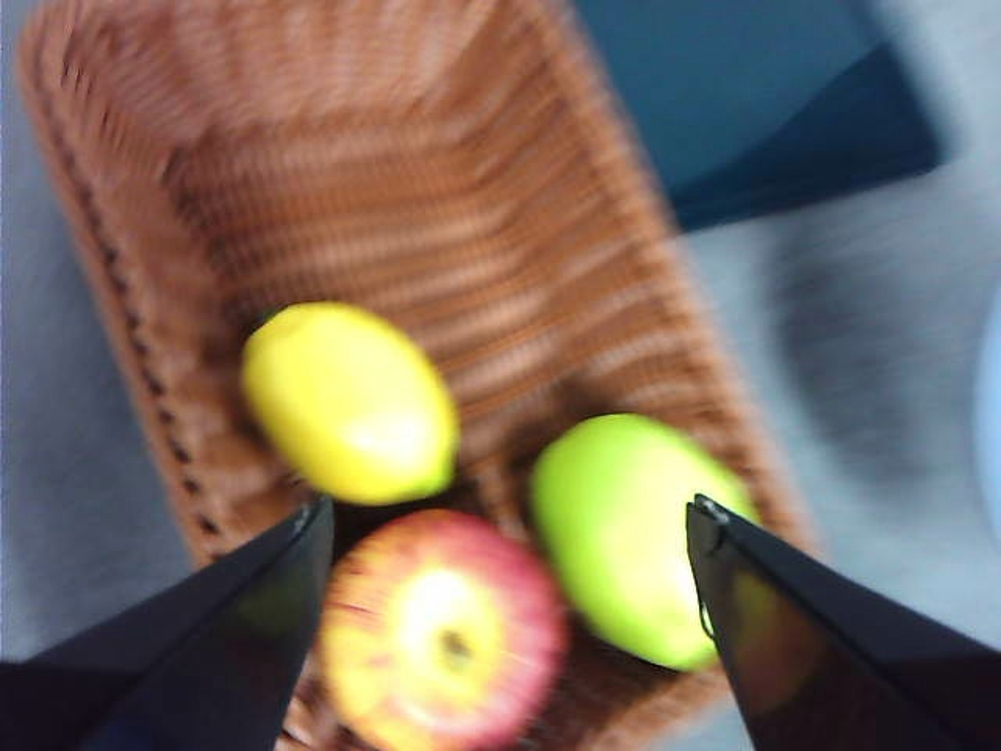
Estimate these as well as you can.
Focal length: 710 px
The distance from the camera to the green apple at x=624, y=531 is 23.1 cm.
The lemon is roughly 7.9 cm across.
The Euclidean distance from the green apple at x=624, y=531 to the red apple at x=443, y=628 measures 6.6 cm.
